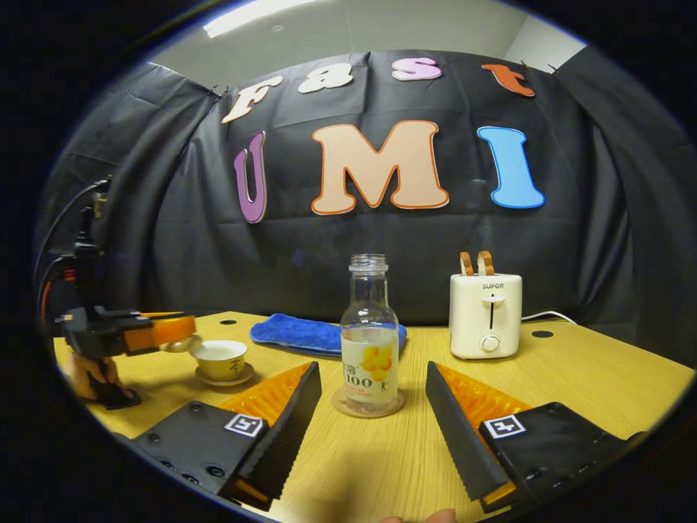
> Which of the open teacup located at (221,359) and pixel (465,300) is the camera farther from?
Pixel (465,300)
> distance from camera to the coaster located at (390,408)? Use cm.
Roughly 23.3 cm
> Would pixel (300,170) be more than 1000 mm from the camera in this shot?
No
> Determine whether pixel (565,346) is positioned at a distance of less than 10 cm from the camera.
No
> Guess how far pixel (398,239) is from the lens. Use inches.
Roughly 23.9 in
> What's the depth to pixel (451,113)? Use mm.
Roughly 541 mm
